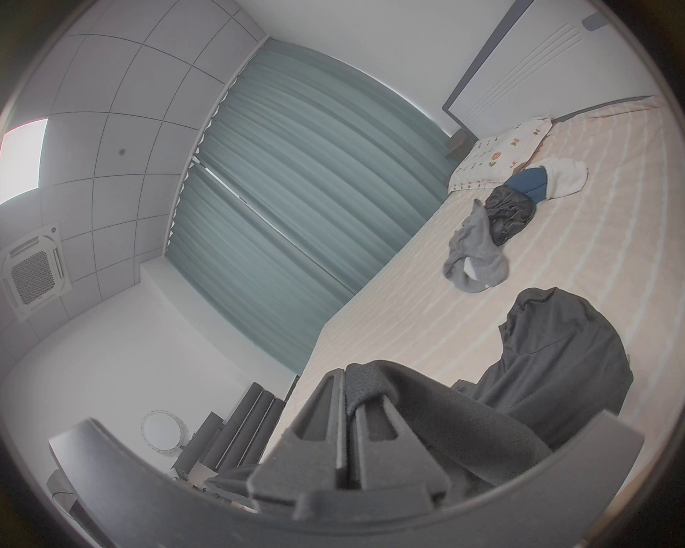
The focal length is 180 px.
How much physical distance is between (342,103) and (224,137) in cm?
130.5

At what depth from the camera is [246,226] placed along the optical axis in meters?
1.819

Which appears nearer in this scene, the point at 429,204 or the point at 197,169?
the point at 429,204

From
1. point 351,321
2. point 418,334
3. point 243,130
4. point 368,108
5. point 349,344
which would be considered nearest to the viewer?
point 418,334

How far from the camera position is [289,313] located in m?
2.115

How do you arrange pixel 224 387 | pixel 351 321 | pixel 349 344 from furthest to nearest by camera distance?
1. pixel 224 387
2. pixel 351 321
3. pixel 349 344

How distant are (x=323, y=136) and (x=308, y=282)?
4.622ft

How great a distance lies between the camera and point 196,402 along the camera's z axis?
1588 mm

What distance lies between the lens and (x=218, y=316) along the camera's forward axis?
2.327 m

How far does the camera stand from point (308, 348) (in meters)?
2.265

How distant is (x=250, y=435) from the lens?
1544mm

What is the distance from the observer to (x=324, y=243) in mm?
1742

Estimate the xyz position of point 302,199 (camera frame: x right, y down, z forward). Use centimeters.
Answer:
(-36.5, -69.8, 162.7)

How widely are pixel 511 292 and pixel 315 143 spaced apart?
5.721 ft

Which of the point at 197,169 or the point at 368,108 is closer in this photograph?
the point at 368,108

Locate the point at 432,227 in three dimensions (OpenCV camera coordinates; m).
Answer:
(0.553, -0.287, 1.036)

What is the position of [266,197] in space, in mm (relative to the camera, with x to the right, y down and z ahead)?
(-745, -765, 1672)

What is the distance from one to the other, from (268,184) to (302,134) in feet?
1.874

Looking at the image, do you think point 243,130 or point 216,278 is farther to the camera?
point 216,278

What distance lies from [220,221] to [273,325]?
1.425m

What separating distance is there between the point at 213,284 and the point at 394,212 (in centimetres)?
240.6

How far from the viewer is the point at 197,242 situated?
6.645 feet

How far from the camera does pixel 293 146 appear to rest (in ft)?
4.793
